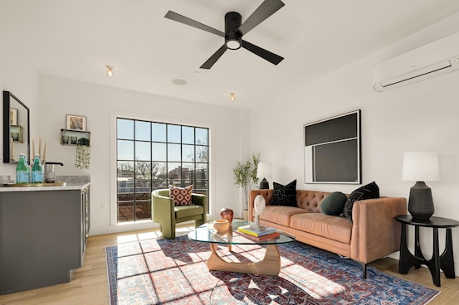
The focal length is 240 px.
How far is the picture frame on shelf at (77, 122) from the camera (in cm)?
405.9
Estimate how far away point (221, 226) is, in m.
2.424
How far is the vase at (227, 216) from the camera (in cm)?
272.1
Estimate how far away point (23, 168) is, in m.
2.419
